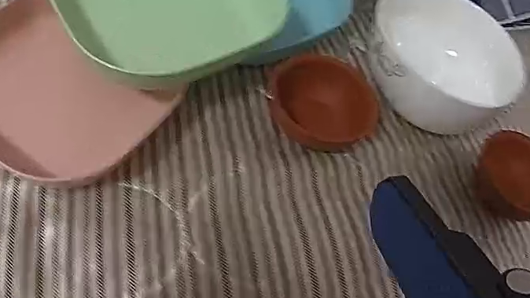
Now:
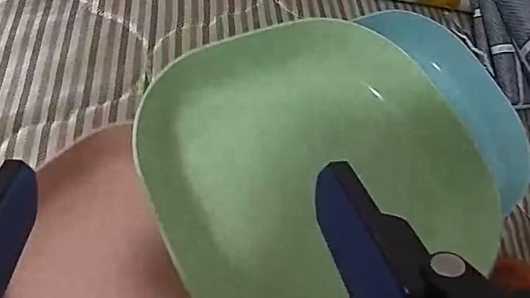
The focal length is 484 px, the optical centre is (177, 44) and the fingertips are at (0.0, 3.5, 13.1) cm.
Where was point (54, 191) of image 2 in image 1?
[5, 33]
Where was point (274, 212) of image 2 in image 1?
[133, 18]
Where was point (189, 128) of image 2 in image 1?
out of view
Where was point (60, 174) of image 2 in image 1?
[9, 23]
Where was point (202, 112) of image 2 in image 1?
out of view
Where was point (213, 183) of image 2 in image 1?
[99, 9]
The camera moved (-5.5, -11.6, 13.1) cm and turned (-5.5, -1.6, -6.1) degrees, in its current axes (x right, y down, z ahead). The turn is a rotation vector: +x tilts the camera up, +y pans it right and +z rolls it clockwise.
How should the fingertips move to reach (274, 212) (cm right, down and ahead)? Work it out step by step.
Same point in image 1: (133, 18)
Lens distortion: large, but it mostly cancels out here
Corrected for the turn = (133, 18) rotated by (5.5, 1.6, 6.1) degrees = (152, -33)
Shift in y = -33 − 212 = -245 px
Pixels from centre = -33 − 44 = -77 px
Depth = (focal length × move down − pixels from centre × move ahead) / shift = (484 × (-11.6) − (-77) × 13.1) / (-245) = (-5614.4 − (-1008.7)) / (-245) = -4605.7 / (-245) = 18.8 cm
Right of the camera ≈ 4.0 cm
Down from the camera ≈ 6.9 cm
From the fingertips = (right, down, depth) − fingertips = (4.0, 6.9, 18.8) − (0.0, 3.5, 13.1) = (4.0, 3.4, 5.7) cm
Would closing now pinch that exact spot? no
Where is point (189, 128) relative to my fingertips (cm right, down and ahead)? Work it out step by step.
Same point in image 1: out of view, so can't triangulate
Depth ≈ 19.1 cm
Right of the camera = (x − centre x) × depth / focal length = (189 − 177) × 19.1 / 484 = 0.5 cm
Down from the camera = (y − centre y) × depth / focal length = (128 − 44) × 19.1 / 484 = 3.3 cm
From the fingertips = (right, down, depth) − fingertips = (0.5, 3.3, 19.1) − (0.0, 3.5, 13.1) = (0.5, -0.2, 6.0) cm
Would closing now pinch that exact spot? no
